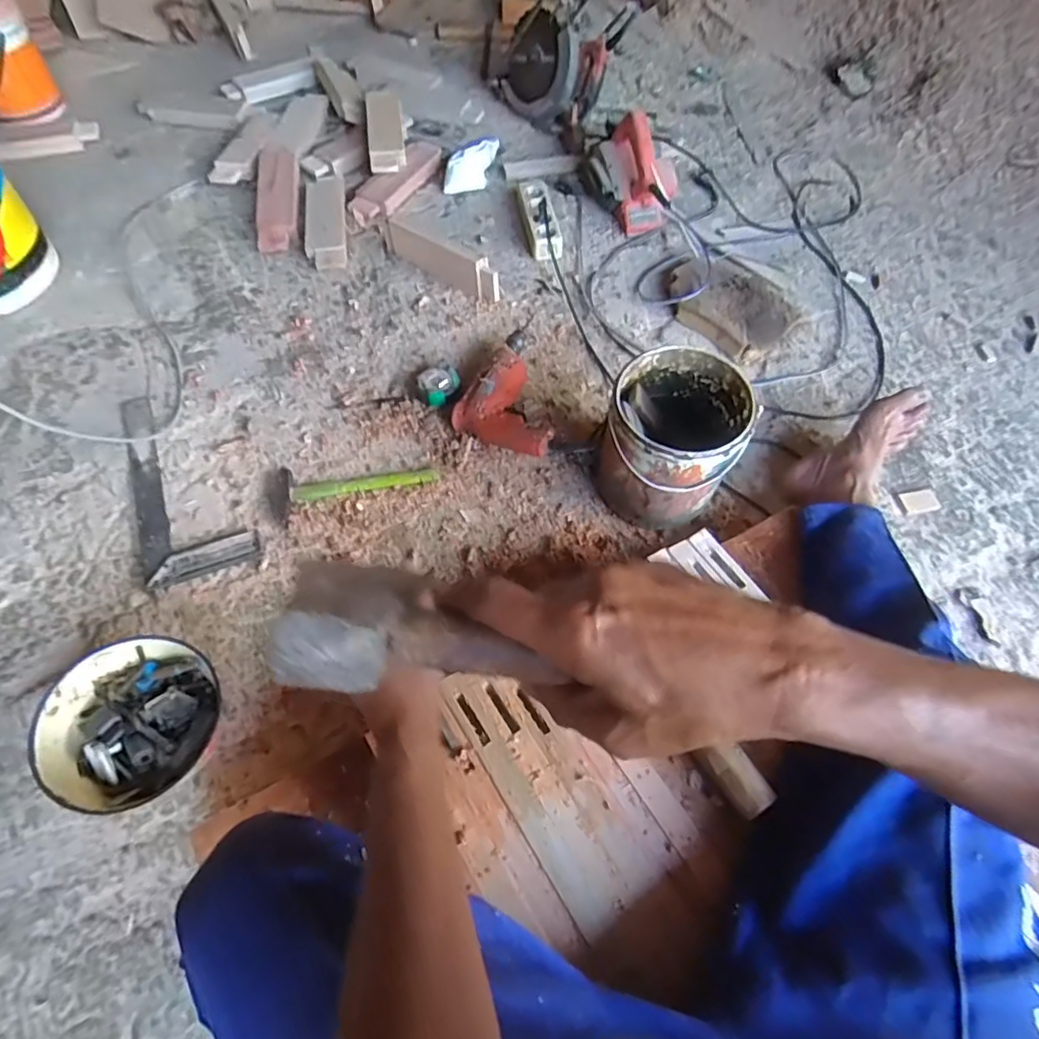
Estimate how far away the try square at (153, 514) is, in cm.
85.3
